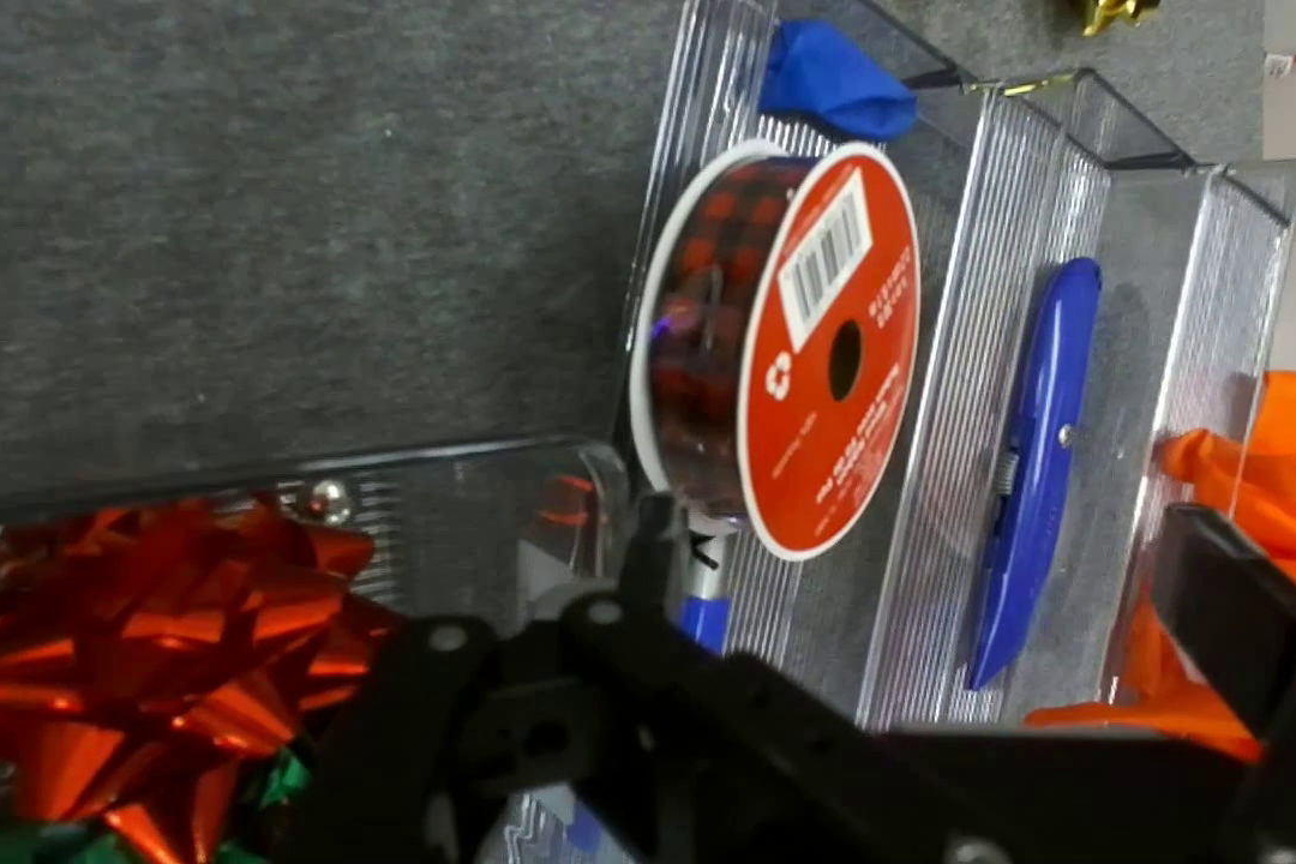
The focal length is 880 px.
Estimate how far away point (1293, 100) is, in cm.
189.1
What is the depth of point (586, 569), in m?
0.230
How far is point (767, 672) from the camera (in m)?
0.095
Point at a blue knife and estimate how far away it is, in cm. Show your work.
Pixel: (1050, 385)
Edges: (999, 672), (1070, 261)
Span in the image = sqrt((1070 - 999)^2 + (672 - 261)^2) = 417 px
True span: about 15.6 cm
Distance from the camera = focal length * true span / span in the image = 880 * 15.6 / 417 = 32.9 cm
